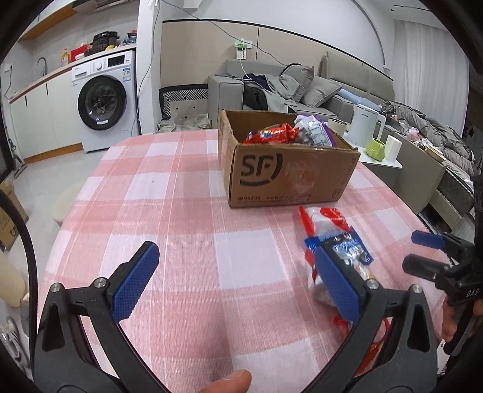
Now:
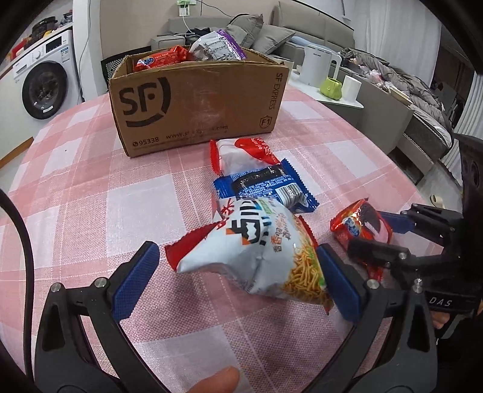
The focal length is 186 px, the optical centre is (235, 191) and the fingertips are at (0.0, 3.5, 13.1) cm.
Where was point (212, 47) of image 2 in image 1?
[313, 132]
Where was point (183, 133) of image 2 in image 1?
[279, 196]
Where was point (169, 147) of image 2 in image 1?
[264, 205]
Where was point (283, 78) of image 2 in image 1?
[355, 161]
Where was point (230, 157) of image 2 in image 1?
[320, 223]
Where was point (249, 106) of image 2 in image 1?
[329, 181]
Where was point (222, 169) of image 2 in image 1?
[314, 232]
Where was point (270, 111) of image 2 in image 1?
[341, 185]
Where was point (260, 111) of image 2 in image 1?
[335, 185]
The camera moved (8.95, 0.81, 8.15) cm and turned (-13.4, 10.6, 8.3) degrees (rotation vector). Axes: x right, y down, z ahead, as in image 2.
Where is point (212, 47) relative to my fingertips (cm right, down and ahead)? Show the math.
Match in image 1: (313, 132)
Lens distortion: too large to triangulate
Depth ≈ 18.5 cm
Right of the camera ≈ -2.9 cm
Down from the camera ≈ -18.4 cm
From the fingertips = (right, down, depth) - fingertips = (-2.9, -18.4, 18.5) - (0.0, 3.5, 13.1) = (-2.9, -21.9, 5.4) cm
Between the fingers? no
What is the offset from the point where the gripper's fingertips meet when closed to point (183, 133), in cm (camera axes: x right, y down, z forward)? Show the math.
Match in image 1: (279, 196)
Lens distortion: too large to triangulate
Depth ≈ 25.4 cm
Right of the camera ≈ -7.6 cm
Down from the camera ≈ -8.5 cm
From the fingertips = (right, down, depth) - fingertips = (-7.6, -8.5, 25.4) - (0.0, 3.5, 13.1) = (-7.6, -12.0, 12.3) cm
Between the fingers? no
